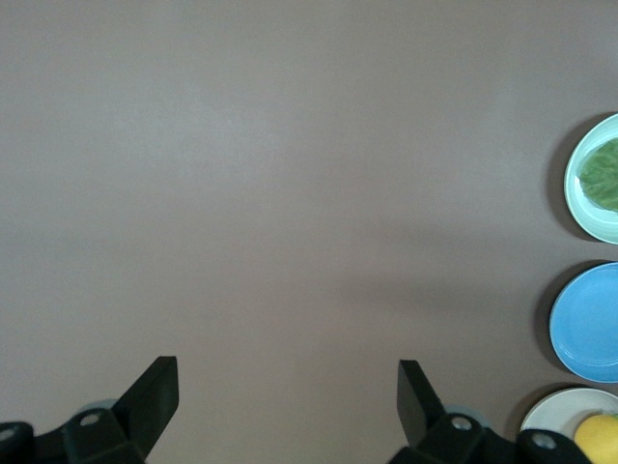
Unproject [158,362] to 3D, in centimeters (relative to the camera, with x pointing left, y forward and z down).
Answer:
(6.1, 14.7, 5.0)

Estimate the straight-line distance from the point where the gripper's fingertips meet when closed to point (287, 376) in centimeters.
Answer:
49.8

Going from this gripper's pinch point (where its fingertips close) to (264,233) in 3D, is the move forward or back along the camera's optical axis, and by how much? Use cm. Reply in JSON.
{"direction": "forward", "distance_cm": 43.2}

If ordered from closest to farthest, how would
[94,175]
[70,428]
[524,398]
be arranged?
[70,428]
[94,175]
[524,398]

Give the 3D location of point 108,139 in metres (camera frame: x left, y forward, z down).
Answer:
(0.317, 0.579, -0.150)

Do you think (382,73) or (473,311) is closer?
(382,73)

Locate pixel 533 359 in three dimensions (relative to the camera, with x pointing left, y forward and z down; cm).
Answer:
(-36.9, 61.8, 20.5)

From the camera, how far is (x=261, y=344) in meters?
0.623

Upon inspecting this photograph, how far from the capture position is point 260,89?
56.4 cm

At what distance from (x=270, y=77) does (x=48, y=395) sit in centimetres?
65.3

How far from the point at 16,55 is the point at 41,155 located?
0.148 meters

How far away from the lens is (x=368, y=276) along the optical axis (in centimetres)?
60.3

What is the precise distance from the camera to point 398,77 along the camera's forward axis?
1.829 feet

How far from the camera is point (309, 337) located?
620mm

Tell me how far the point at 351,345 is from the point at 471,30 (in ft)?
1.700

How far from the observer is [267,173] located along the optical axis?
1.910 feet

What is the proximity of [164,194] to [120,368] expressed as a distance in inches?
12.18

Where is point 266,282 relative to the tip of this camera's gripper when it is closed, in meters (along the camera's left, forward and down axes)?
(0.063, 0.443, 0.013)

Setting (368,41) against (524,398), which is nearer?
(368,41)

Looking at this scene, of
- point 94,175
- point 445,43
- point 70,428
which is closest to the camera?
point 70,428

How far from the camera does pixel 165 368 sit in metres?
0.141

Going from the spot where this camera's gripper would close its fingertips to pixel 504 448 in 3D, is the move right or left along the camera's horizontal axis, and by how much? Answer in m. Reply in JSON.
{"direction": "right", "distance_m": 0.063}

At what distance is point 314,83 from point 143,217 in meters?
0.339

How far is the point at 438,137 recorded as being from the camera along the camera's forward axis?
0.569m

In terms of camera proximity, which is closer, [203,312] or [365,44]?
[365,44]

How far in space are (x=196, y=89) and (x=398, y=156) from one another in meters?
0.324

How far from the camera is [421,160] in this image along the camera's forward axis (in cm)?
57.5
